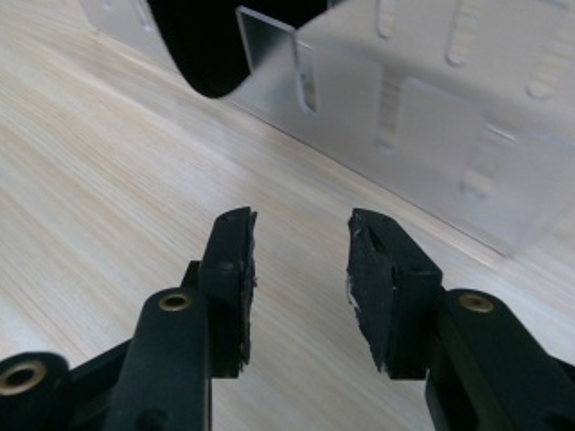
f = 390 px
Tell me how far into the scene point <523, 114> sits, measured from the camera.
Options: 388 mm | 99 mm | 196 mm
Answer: 196 mm
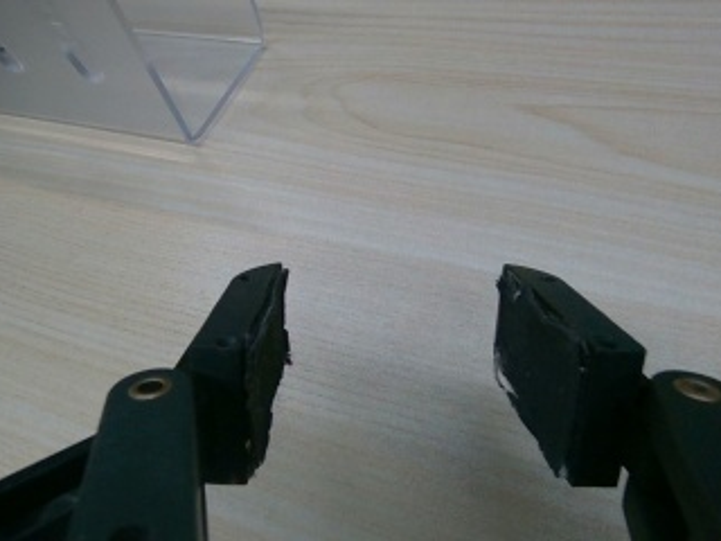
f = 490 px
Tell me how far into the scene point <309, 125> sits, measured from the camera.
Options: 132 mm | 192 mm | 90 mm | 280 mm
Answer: 192 mm
